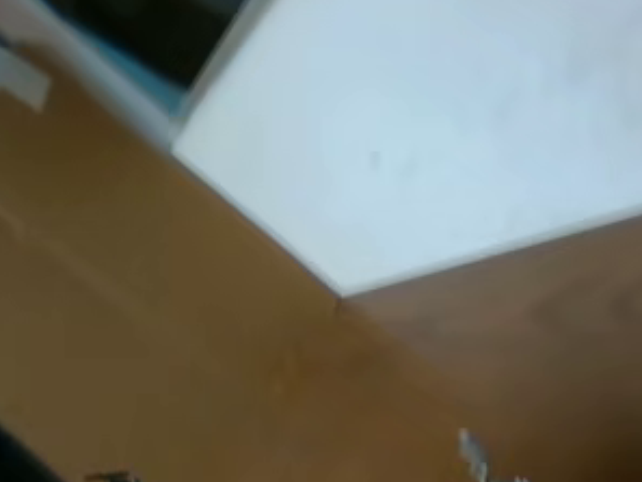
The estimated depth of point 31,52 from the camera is 1011 mm.
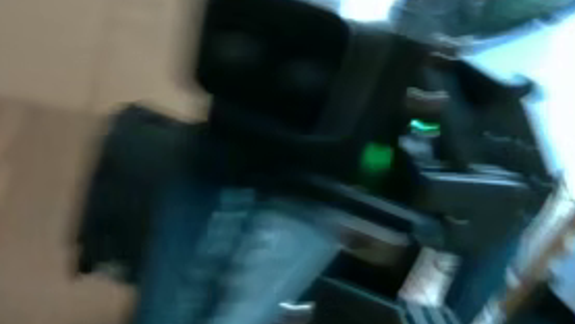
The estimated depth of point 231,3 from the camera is 152 mm.
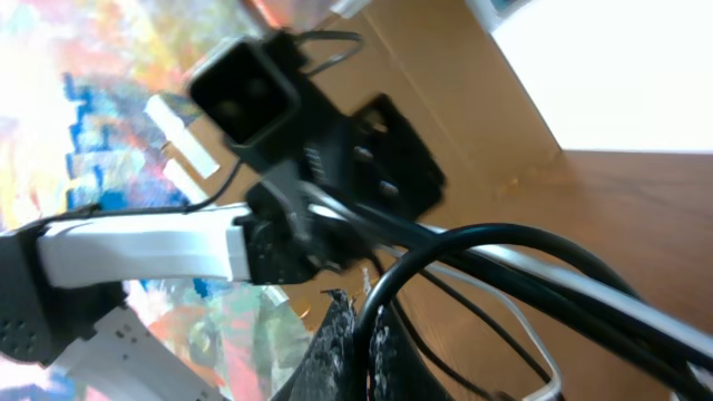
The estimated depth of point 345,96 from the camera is 887 mm.
